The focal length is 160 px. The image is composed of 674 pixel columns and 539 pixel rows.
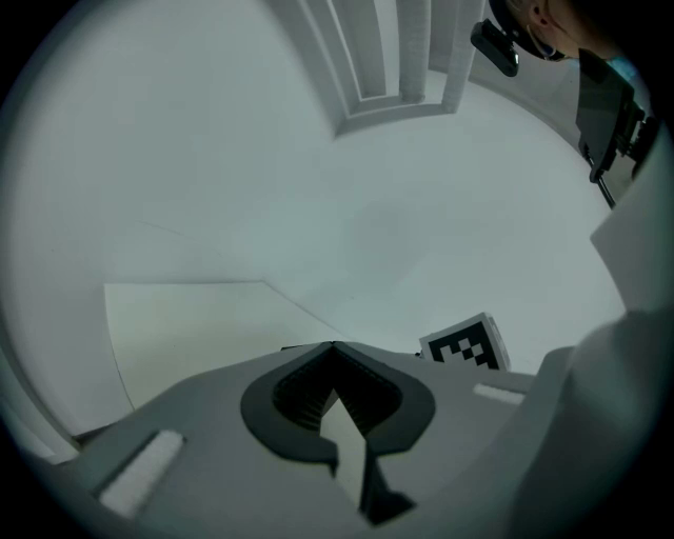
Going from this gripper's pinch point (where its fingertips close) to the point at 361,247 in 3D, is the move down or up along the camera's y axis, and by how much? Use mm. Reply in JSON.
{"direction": "up", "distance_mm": 133}

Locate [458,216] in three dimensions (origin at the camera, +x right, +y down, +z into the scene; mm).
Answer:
(488, -206, 530)

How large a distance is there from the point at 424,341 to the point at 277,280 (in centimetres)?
69.0

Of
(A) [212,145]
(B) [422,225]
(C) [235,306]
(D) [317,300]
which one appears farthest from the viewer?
(D) [317,300]

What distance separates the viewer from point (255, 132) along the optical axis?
0.364 m

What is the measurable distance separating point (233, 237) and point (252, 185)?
0.188 m

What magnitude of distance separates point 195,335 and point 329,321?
480 millimetres

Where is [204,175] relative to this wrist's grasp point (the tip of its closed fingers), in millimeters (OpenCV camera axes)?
(-354, -297, 201)

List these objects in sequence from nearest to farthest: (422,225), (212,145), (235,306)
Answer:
(212,145) → (235,306) → (422,225)

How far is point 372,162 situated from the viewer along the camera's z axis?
639 millimetres

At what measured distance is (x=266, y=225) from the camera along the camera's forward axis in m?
0.610

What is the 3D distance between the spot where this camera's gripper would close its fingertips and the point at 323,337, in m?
0.471

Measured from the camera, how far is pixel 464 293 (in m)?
0.508

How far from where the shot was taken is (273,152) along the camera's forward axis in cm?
46.1

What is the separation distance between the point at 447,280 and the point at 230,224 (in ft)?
2.612

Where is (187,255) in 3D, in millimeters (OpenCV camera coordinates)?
(-433, -36, 364)

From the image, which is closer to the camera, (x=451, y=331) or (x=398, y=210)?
(x=451, y=331)

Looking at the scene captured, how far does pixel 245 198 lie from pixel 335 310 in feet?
1.754

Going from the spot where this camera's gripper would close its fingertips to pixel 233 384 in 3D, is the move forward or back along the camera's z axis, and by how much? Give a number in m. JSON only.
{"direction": "back", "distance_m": 0.056}

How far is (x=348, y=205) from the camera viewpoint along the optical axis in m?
0.654

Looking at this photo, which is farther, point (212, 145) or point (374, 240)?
point (374, 240)

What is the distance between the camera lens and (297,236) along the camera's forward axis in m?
0.705

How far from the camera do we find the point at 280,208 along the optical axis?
24.96 inches

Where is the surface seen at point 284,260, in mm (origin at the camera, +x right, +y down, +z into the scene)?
(-239, -33, 713)

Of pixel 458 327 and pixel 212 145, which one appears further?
pixel 212 145

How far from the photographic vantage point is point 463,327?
0.116 meters

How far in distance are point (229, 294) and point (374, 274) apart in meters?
0.531
